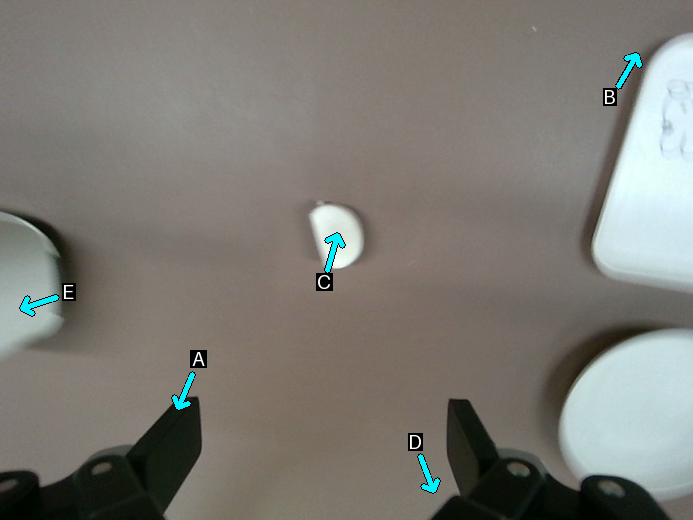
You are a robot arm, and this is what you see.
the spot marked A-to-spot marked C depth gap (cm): 26.3
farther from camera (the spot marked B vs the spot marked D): spot marked D
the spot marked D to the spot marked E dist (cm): 49.9
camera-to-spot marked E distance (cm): 40.8
